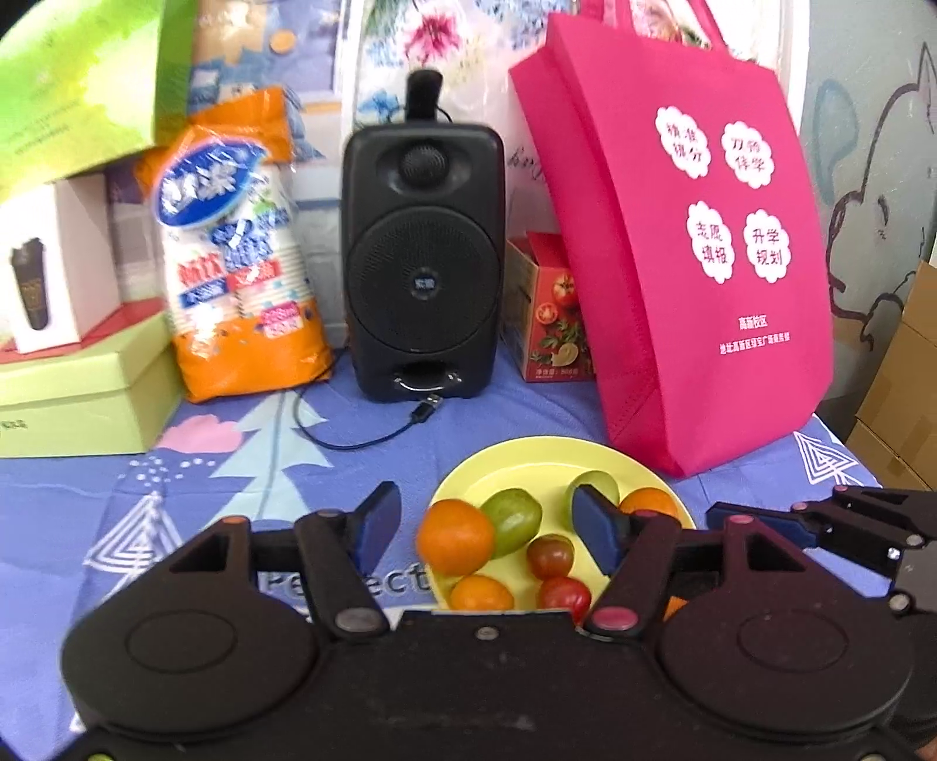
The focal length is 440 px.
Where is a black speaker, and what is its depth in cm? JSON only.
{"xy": [421, 186], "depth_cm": 29.5}
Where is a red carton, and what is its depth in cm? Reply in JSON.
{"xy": [541, 321], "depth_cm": 38.2}
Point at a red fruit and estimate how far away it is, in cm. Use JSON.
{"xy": [564, 593], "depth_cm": 21.6}
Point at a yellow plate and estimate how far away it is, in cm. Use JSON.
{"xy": [541, 466], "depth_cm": 32.5}
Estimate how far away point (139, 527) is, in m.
0.23
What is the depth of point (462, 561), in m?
0.22
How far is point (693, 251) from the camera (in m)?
0.31
